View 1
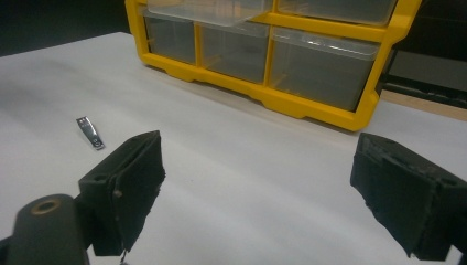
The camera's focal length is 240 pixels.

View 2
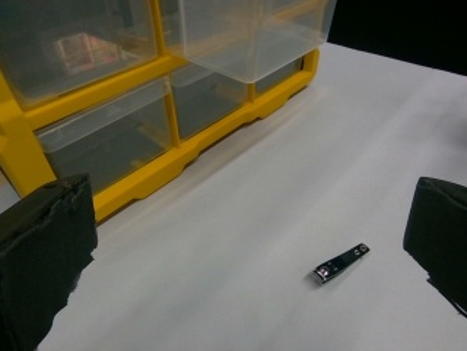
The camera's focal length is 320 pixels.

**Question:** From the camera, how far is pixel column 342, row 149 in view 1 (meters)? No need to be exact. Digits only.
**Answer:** 0.27

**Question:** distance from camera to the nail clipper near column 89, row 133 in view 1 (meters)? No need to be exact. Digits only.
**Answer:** 0.27

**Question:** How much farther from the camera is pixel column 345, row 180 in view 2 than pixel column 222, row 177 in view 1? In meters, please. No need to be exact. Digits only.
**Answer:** 0.10

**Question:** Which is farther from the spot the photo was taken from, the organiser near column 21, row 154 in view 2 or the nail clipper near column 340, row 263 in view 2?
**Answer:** nail clipper

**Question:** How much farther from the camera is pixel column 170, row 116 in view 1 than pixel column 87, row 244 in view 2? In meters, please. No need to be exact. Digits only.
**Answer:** 0.23

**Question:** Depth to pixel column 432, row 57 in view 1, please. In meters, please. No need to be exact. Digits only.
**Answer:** 1.48

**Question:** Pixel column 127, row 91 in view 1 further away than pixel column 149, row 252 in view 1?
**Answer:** yes

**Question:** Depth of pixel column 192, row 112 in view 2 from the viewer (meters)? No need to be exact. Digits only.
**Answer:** 0.33

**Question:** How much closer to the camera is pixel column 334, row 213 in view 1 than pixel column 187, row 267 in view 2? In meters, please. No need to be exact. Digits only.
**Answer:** 0.05

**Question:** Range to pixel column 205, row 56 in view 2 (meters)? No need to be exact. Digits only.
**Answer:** 0.24

